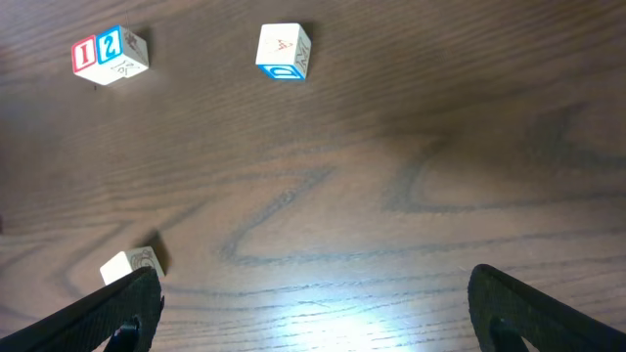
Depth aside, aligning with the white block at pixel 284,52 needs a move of 0.019 m left and 0.057 m up.
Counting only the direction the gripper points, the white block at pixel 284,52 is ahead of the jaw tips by 0.167 m.
